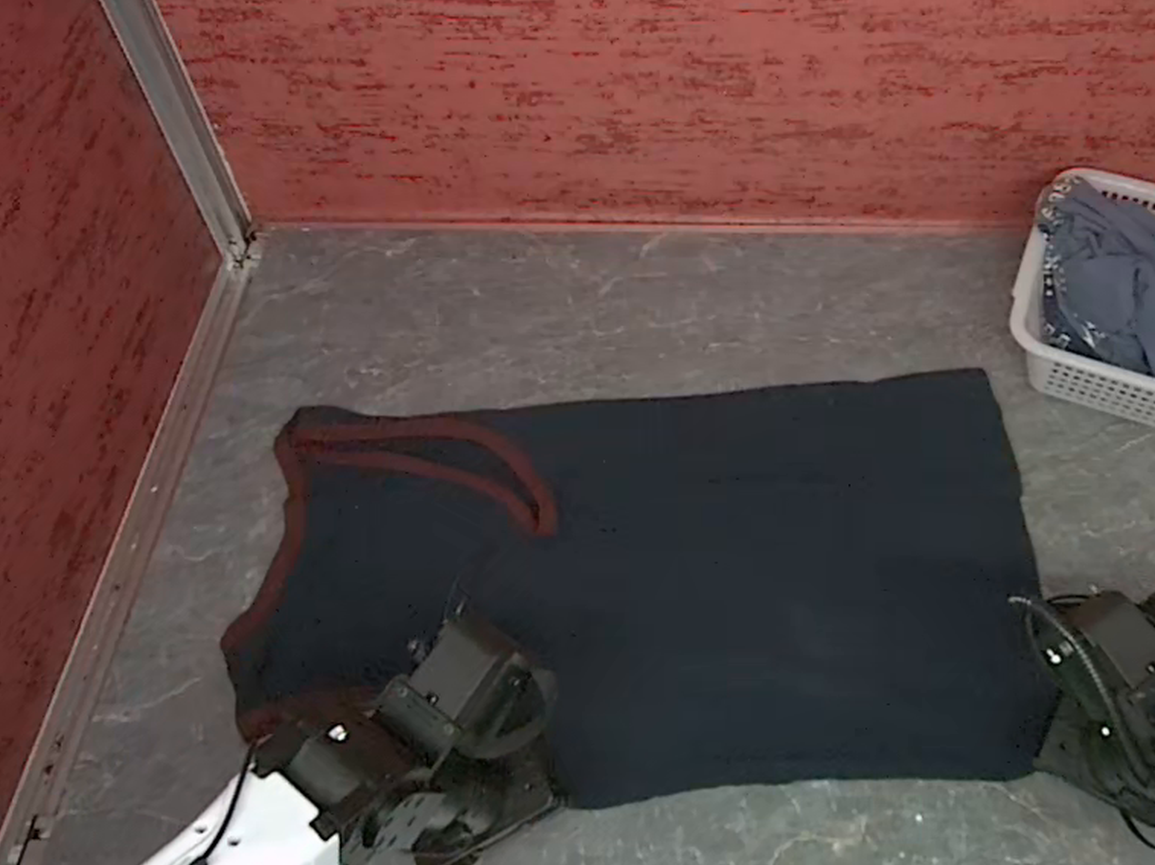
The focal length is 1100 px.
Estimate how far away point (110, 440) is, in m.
1.032
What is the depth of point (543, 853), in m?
0.823
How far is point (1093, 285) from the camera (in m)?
1.043
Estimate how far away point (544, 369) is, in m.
1.118
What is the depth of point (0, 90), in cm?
87.2
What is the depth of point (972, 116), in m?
1.153
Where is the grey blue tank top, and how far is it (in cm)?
(1113, 285), 103.8 cm
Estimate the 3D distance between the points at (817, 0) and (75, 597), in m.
0.867
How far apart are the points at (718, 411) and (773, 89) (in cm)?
33.4
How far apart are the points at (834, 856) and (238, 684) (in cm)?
49.0
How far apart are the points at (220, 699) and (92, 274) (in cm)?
40.2
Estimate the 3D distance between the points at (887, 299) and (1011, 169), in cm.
20.1
